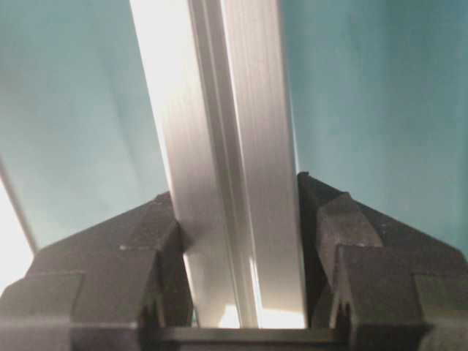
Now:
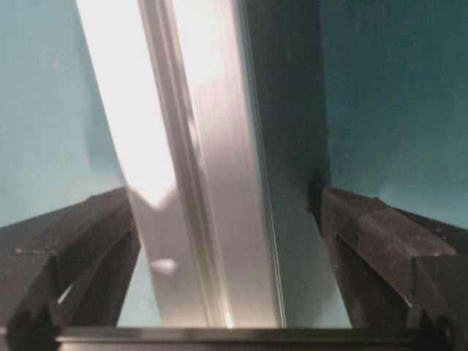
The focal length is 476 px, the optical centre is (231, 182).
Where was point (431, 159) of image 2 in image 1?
[387, 34]
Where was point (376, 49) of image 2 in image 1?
out of view
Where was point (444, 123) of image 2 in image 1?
[391, 17]
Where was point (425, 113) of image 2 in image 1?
[383, 13]
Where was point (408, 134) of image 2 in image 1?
[376, 23]
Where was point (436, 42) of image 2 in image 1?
out of view
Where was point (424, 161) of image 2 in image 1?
[383, 35]
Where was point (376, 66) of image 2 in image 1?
out of view
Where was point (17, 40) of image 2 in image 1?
out of view
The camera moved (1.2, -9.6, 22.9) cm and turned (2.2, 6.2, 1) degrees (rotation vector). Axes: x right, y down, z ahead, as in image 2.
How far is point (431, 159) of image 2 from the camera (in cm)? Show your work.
Match in image 1: (387, 34)
Lens distortion: small
Corrected for the turn = (387, 34) rotated by (-2.2, -6.2, -1) degrees = (328, 56)
Disparity in x = 328 − 431 = -103 px
Pixels from centre = 328 − 231 = 97 px
Depth = (focal length × move right − pixels from centre × move ahead) / disparity = (476 × 1.2 − 97 × 22.9) / (-103) = (571.2 − 2221.3) / (-103) = -1650.1 / (-103) = 16.0 cm
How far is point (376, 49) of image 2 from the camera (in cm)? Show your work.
Match in image 1: out of view, so can't triangulate
Depth by eye ≈ 14.6 cm
